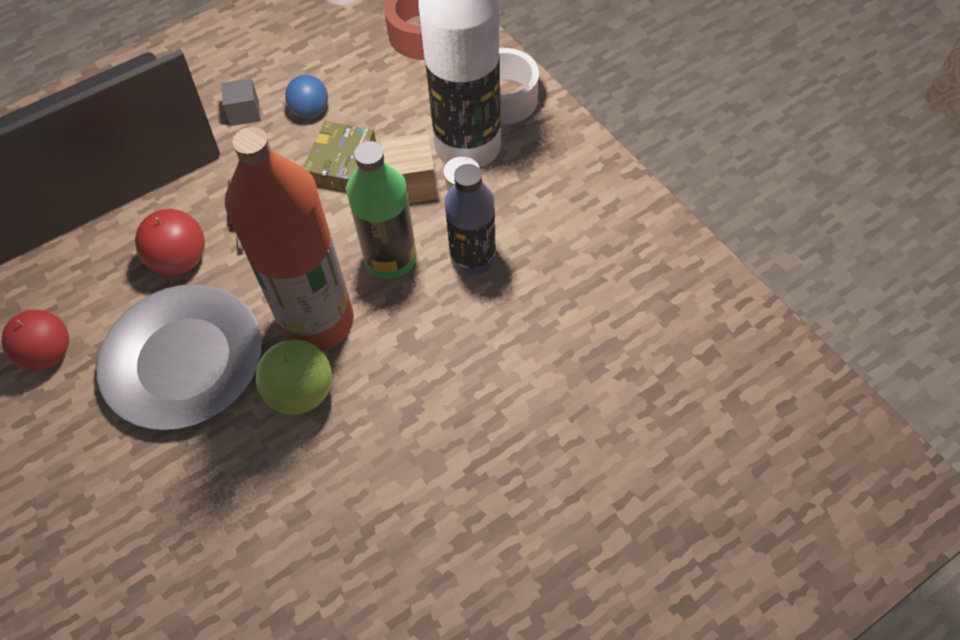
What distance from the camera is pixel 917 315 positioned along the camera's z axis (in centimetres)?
187.2

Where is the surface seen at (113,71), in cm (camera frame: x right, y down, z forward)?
(-51.3, -34.8, 124.8)

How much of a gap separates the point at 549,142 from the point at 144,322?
55.5cm

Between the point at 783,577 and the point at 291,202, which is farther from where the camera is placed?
the point at 783,577

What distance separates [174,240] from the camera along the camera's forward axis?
3.383 feet

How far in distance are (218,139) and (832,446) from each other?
2.803 ft

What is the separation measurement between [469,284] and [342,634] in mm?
420

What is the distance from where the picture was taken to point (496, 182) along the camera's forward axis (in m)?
1.143

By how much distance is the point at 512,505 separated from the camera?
0.928 m

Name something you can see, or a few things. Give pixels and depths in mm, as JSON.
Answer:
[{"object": "laptop", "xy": [98, 148], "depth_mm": 1025}]

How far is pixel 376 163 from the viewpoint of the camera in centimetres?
92.2

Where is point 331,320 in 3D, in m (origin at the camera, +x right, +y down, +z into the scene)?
(-0.165, 0.001, 0.987)

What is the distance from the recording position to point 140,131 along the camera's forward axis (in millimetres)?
1041

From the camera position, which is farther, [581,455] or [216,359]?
[216,359]

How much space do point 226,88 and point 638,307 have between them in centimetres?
61.6

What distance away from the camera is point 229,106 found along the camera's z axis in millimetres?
1175

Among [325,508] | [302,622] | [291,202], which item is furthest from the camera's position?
[325,508]

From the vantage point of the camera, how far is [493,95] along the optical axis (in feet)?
3.495
